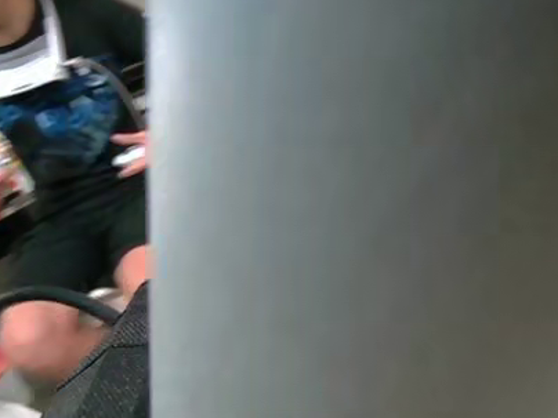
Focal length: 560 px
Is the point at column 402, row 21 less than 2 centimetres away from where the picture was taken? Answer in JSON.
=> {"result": false}
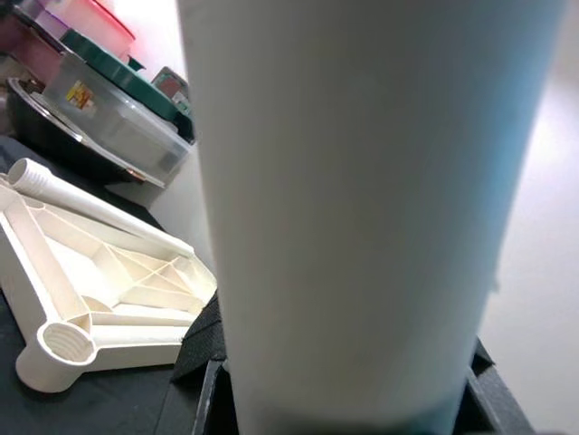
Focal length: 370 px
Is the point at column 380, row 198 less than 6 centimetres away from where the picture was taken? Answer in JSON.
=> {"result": true}
